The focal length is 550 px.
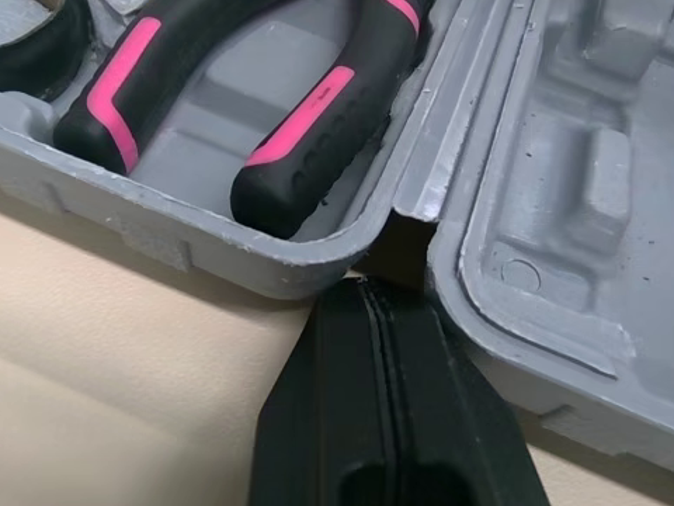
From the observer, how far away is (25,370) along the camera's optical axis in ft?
0.290

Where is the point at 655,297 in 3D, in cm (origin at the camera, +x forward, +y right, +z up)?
(10.3, 5.9, -0.8)

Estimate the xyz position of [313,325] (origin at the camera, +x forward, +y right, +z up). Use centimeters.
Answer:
(7.5, -0.3, -1.0)

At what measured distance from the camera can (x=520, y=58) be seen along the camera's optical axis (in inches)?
4.21

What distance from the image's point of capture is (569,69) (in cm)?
12.7

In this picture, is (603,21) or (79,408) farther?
(603,21)

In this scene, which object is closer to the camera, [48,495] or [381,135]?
[48,495]

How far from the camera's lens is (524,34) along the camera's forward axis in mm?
111

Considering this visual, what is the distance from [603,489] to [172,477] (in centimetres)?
6.9

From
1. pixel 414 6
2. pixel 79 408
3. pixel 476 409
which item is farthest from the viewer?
pixel 414 6

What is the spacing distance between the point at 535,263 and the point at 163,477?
73 millimetres

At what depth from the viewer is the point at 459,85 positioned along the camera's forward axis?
0.317 feet

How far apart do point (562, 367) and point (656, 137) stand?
0.262 feet

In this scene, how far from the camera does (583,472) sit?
0.091 meters

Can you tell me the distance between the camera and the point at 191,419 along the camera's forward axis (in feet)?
0.289

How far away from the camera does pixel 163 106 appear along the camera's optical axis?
0.101 m

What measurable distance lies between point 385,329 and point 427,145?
3.2cm

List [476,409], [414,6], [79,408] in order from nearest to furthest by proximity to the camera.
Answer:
1. [476,409]
2. [79,408]
3. [414,6]

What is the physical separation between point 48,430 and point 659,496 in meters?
0.099

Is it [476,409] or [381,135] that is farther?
[381,135]

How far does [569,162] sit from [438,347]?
0.208 feet

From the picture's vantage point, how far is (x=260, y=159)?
8.4cm

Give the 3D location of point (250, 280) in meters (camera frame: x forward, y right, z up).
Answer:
(0.084, -0.013, -0.004)
